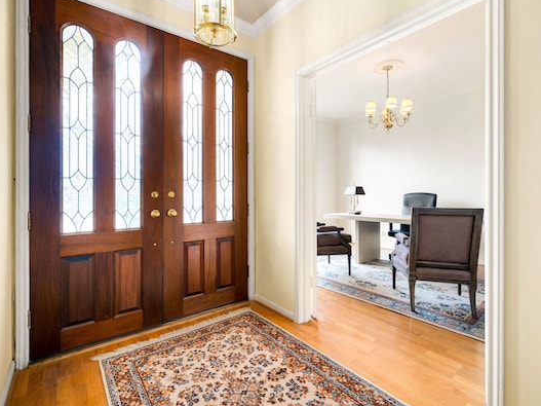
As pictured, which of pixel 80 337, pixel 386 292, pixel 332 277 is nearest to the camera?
pixel 80 337

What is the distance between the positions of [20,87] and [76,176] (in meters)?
0.64

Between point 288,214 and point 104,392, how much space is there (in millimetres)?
1803

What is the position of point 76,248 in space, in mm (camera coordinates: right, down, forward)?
(-1405, 325, 2040)

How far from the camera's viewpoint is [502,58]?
1.35 m

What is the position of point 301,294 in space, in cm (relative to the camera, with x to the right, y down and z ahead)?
(27, 81, 253)

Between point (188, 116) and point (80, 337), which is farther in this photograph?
point (188, 116)

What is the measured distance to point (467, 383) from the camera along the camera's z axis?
5.59 ft

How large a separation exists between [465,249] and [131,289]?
114 inches

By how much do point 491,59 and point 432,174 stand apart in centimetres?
434

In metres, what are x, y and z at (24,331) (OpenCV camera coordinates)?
(-1.61, 0.84, 1.84)

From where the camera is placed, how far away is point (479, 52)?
136 inches

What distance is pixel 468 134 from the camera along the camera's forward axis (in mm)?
4792

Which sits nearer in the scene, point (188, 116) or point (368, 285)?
point (188, 116)

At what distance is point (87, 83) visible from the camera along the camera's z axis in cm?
209

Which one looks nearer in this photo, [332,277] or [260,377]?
[260,377]

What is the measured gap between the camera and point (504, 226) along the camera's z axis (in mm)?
1373

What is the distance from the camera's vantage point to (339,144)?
690 centimetres

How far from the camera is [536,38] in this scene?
1269 mm

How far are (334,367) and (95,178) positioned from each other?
2139mm

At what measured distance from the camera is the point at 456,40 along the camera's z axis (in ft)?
10.3

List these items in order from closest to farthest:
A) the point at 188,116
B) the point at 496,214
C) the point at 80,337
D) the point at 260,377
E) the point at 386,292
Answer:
the point at 496,214 → the point at 260,377 → the point at 80,337 → the point at 188,116 → the point at 386,292

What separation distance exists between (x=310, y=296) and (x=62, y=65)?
2664 millimetres
